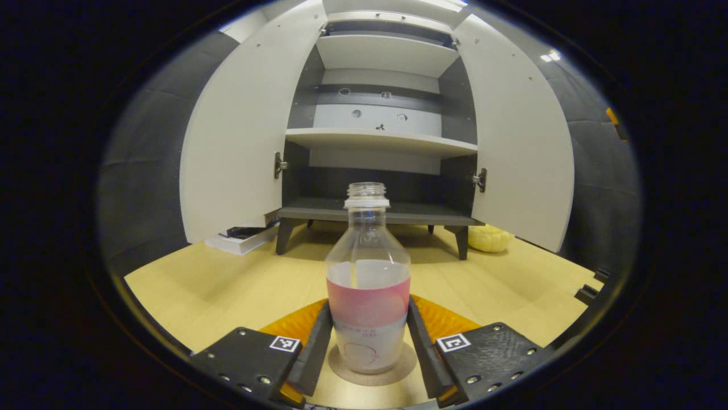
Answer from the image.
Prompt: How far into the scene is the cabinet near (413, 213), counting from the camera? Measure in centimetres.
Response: ~41.4 centimetres

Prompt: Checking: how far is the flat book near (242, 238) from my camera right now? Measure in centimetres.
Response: ~40.2 centimetres

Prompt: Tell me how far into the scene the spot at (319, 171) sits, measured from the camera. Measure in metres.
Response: ~0.593 metres

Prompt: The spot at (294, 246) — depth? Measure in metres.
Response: ~0.465 metres

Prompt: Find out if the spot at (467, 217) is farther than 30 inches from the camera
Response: No

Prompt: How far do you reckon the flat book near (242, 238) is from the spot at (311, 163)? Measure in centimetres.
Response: ~35.6 centimetres

